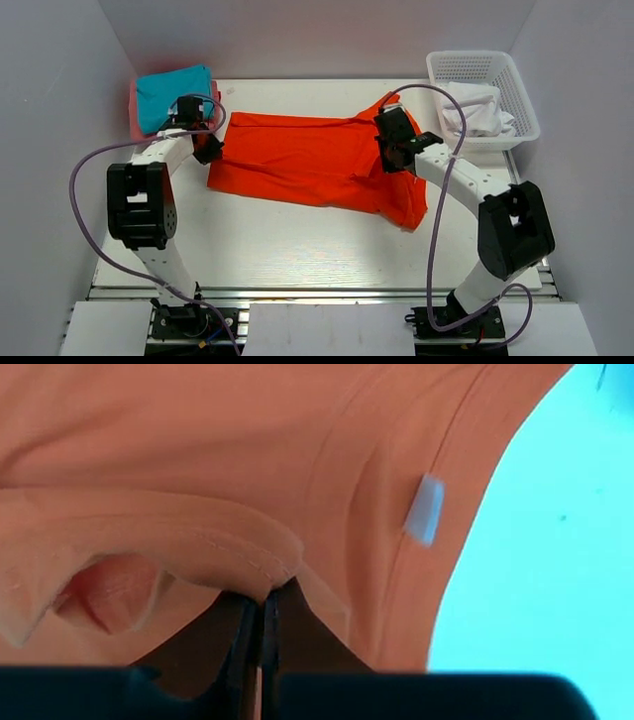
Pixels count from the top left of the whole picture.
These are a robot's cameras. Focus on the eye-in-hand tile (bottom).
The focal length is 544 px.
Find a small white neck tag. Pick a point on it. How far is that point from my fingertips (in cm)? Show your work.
Where the fingertips would meet: pixel (266, 574), depth ≈ 14.9 cm
Small white neck tag: pixel (425, 510), depth ≈ 20.1 cm
Forward = object depth - fingertip depth = 20.1 - 14.9 = 5.2 cm
Right of the fingertips ≈ 5.7 cm
Down from the fingertips ≈ -1.8 cm
Distance = sqrt(forward^2 + right^2 + down^2) = sqrt(5.2^2 + 5.7^2 + (-1.8)^2) = 7.9 cm
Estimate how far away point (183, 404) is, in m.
0.185
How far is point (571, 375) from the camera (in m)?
0.245
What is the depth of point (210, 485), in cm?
19.0
